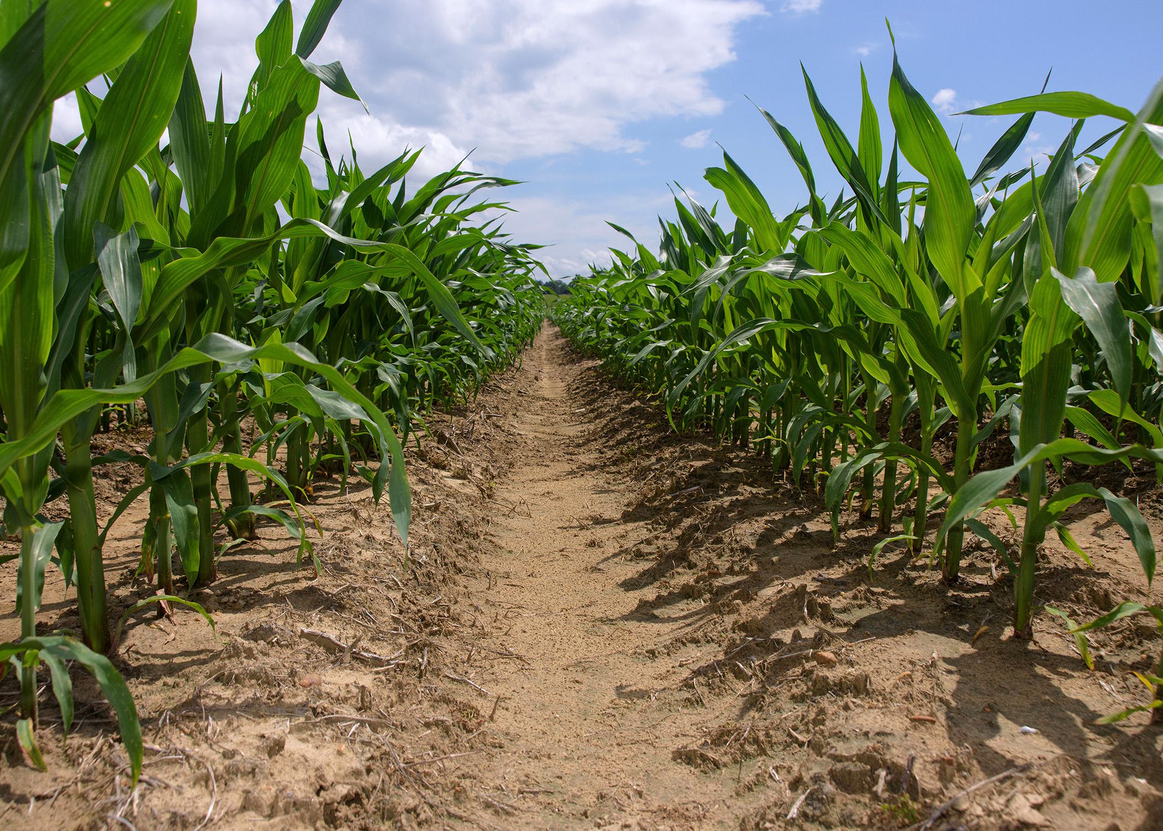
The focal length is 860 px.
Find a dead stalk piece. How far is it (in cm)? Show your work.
Position in the image: (966, 793)
Edge pixels: (905, 830), (1030, 763)
Size in pixels = √((1030 − 905)² + (830 − 763)²) = 142 px
True size ≈ 14.1 cm
Distance = focal length × true size ÷ size in pixels = 860 × 14.1 ÷ 142 = 85.4 cm
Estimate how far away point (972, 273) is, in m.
1.22
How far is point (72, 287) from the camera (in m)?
0.93
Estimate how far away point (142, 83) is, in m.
0.93
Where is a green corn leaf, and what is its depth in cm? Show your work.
Position in the image: (940, 177)
Edge pixels: (893, 51), (968, 296)
Size in pixels = √((968 − 893)² + (296 − 51)²) = 256 px
True size ≈ 35.7 cm
Distance = focal length × true size ÷ size in pixels = 860 × 35.7 ÷ 256 = 119.9 cm
